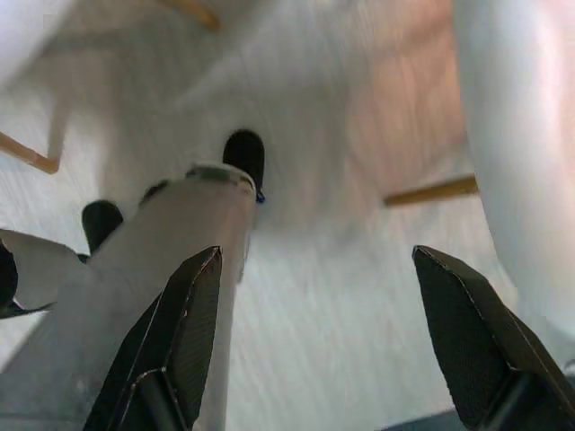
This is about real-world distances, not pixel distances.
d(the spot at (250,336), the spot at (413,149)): 46.2 centimetres
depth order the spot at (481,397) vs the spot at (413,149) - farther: The spot at (413,149)
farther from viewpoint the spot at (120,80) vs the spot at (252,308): The spot at (252,308)
